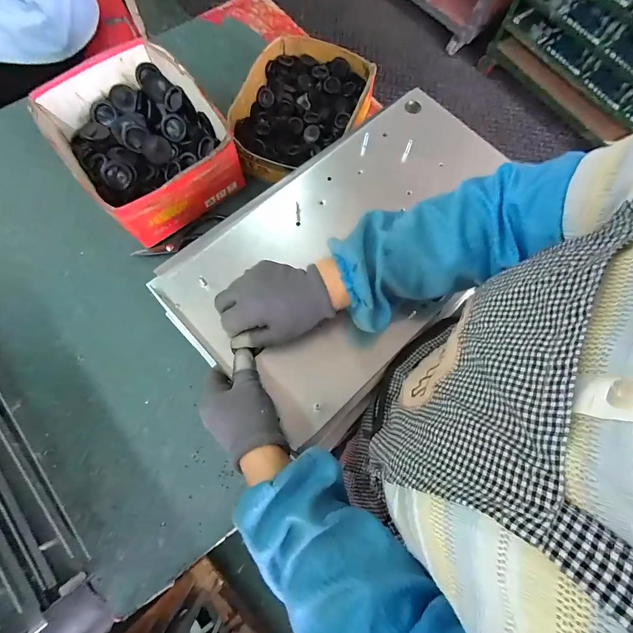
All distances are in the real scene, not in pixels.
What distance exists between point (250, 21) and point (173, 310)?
2.303 ft

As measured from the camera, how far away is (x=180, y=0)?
2.143 meters

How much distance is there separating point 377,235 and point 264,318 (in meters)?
0.140

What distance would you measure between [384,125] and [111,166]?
41.6 cm

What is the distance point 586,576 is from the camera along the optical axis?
0.137 meters

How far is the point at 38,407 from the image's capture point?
49.3 cm

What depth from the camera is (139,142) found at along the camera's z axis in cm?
57.1

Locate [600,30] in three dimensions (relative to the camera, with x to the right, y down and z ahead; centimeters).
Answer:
(118.0, -118.6, 146.5)

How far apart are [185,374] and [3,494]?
238 mm

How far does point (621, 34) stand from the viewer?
1.426 metres

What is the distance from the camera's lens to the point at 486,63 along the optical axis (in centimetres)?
180.8

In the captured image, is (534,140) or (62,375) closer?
(62,375)

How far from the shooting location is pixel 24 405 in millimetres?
492

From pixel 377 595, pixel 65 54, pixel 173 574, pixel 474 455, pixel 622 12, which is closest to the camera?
pixel 474 455

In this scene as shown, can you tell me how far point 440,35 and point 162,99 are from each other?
1.942 m

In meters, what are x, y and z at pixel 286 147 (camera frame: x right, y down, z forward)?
(-0.051, -0.286, 0.598)

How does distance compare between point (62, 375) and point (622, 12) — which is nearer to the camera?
point (62, 375)

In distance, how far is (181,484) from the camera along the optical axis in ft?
1.539

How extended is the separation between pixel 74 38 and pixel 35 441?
1.190 m

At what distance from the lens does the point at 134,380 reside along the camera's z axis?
0.506 meters

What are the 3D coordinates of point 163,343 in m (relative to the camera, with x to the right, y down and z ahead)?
(-0.228, 0.040, 0.527)

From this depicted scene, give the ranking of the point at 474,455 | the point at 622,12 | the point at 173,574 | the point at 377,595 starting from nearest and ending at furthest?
the point at 474,455, the point at 377,595, the point at 173,574, the point at 622,12

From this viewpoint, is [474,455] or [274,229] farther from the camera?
[274,229]
